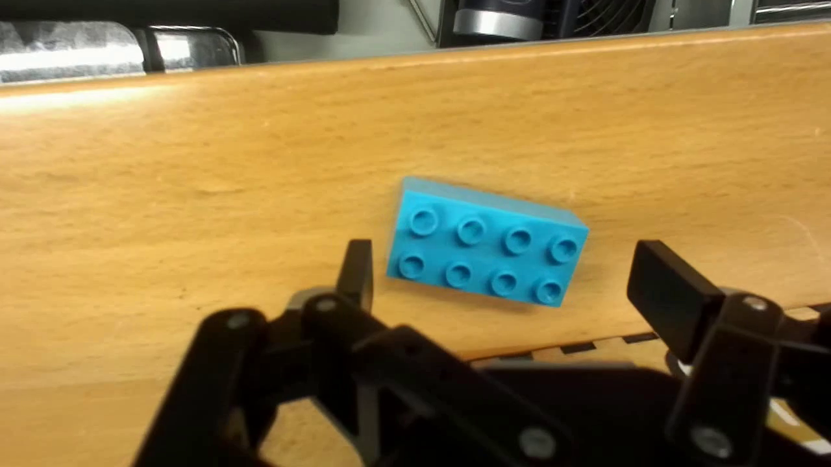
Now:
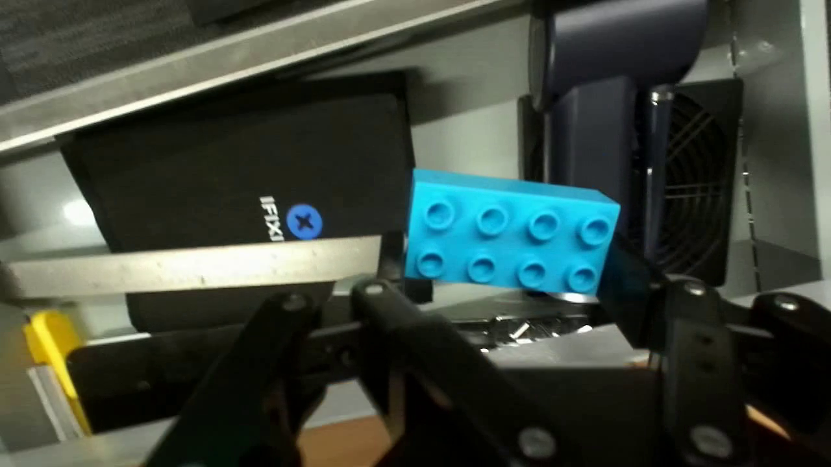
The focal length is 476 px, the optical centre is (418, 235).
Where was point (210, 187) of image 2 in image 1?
out of view
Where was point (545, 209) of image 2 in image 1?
moved
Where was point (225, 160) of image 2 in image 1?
out of view
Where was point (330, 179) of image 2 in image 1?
out of view
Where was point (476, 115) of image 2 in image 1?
out of view
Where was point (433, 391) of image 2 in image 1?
on the gripper
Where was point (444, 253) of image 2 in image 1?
moved
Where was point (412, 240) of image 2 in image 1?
moved
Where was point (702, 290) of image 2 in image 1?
on the gripper
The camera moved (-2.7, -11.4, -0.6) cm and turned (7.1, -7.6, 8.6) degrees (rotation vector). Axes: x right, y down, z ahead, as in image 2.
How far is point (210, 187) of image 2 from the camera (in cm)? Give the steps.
Match in image 1: out of view, so can't triangulate
Depth by eye: about 30.9 cm
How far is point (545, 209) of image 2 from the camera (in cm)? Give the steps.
Match in image 1: it moved, so can't triangulate
Depth by eye: about 14.6 cm
